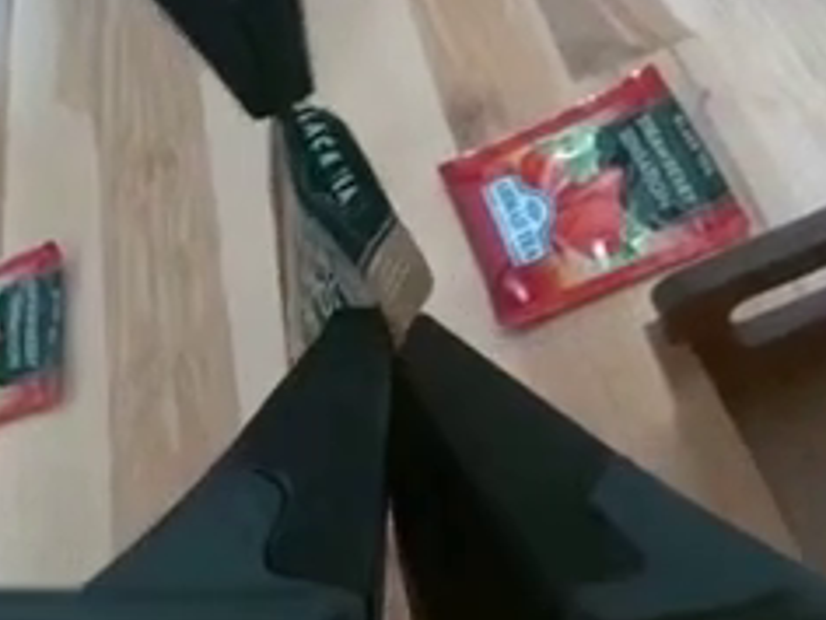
Width across the red sachet at pixel (600, 201), please. Tell me briefly.
About 0.074 m across.
What depth does the camera see the red sachet at pixel (600, 201) at? Tell me briefly.
0.338 m, roughly.
